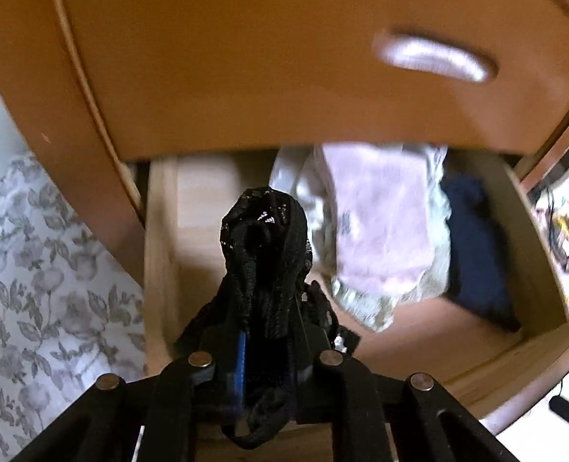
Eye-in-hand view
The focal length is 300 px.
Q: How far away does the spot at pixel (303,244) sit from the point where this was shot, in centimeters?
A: about 11.0 cm
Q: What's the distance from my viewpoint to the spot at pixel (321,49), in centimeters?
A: about 12.0 cm
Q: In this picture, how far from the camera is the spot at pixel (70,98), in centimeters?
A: about 10.2 cm
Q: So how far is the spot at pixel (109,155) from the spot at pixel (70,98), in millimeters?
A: about 45 mm
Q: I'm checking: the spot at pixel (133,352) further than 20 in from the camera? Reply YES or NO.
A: NO
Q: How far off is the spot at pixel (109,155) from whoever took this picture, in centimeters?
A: about 14.1 cm
